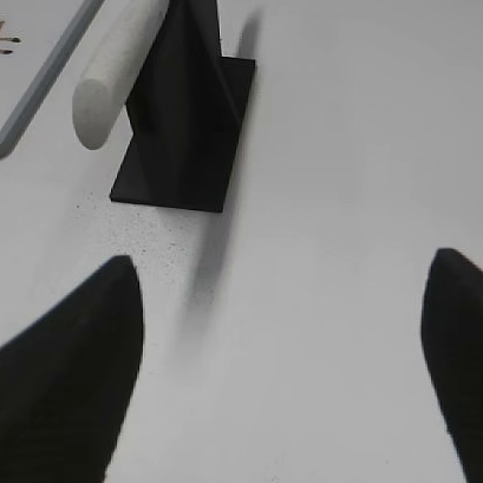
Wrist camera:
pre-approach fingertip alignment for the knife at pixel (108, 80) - 0.077m left, 0.006m up
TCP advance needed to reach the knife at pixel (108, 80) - 0.156m
